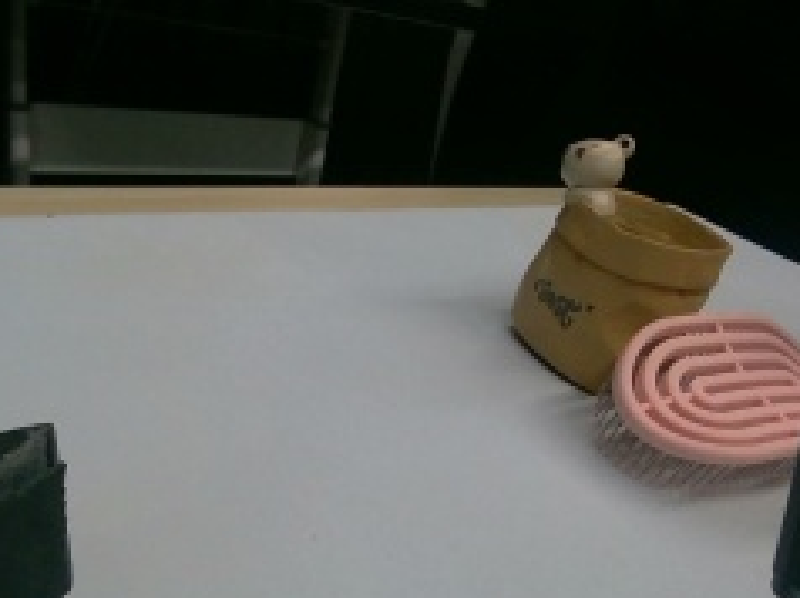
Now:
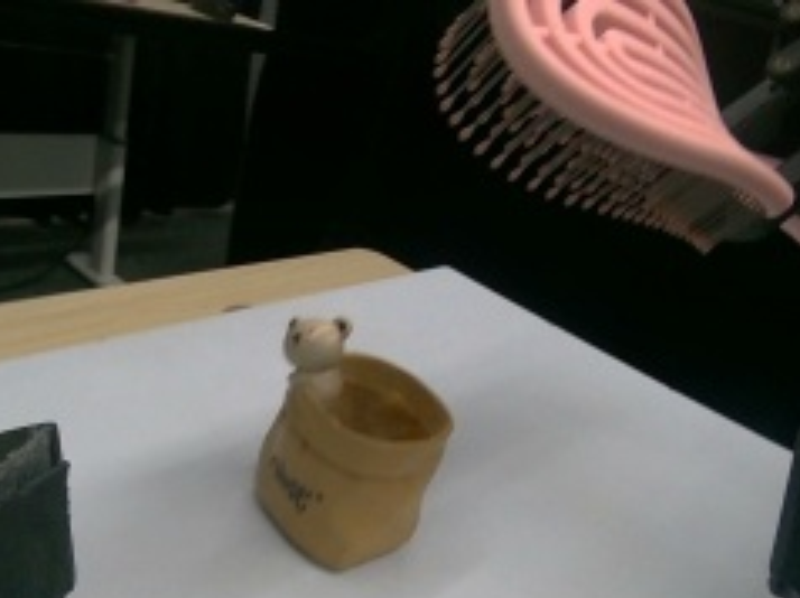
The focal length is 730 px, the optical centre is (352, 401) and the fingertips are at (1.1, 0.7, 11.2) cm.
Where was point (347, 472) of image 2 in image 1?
[624, 279]
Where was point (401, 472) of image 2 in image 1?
[681, 281]
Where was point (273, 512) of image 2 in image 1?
[529, 340]
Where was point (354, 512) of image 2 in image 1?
[625, 323]
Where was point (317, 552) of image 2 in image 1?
[573, 372]
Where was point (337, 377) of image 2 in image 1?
[612, 199]
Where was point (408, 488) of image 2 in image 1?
[684, 300]
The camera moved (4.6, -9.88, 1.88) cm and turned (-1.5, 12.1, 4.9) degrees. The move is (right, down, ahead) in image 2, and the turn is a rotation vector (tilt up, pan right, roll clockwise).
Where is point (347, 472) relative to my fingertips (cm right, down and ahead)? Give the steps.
Match in image 1: (624, 279)
Lens distortion: small
With the camera's turn undone = (624, 279) rotated by (1.5, -12.1, -4.9) degrees = (449, 251)
Shift in y = 251 − 472 = -221 px
Pixels from centre = 251 − 401 = -150 px
Depth = (focal length × move down − pixels from centre × move ahead) ÷ shift = (730 × (-9.88) − (-150) × 1.88) ÷ (-221) = (-7212.4 − (-282)) ÷ (-221) = -6930.4 ÷ (-221) = 31.4 cm
Right of the camera = (x − centre x) × depth ÷ focal length = (347 − 352) × 31.4 ÷ 730 = -0.2 cm
Down from the camera = (y − centre y) × depth ÷ focal length = (472 − 401) × 31.4 ÷ 730 = 3.1 cm
Offset = (right, down, depth) − fingertips = (-0.2, 3.1, 31.4) − (1.1, 0.7, 11.2) = (-1.3, 2.4, 20.2) cm
Between the fingers? no
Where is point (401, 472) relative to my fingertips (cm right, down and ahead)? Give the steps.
Match in image 1: (681, 281)
Lens distortion: small
With the camera's turn undone = (681, 281) rotated by (1.5, -12.1, -4.9) degrees = (499, 250)
Shift in y = 250 − 472 = -222 px
Pixels from centre = 250 − 401 = -151 px
Depth = (focal length × move down − pixels from centre × move ahead) ÷ shift = (730 × (-9.88) − (-151) × 1.88) ÷ (-222) = (-7212.4 − (-283.88)) ÷ (-222) = -6928.52 ÷ (-222) = 31.2 cm
Right of the camera = (x − centre x) × depth ÷ focal length = (401 − 352) × 31.2 ÷ 730 = 2.1 cm
Down from the camera = (y − centre y) × depth ÷ focal length = (472 − 401) × 31.2 ÷ 730 = 3.0 cm
Offset = (right, down, depth) − fingertips = (2.1, 3.0, 31.2) − (1.1, 0.7, 11.2) = (1.0, 2.3, 20.0) cm
Between the fingers? no
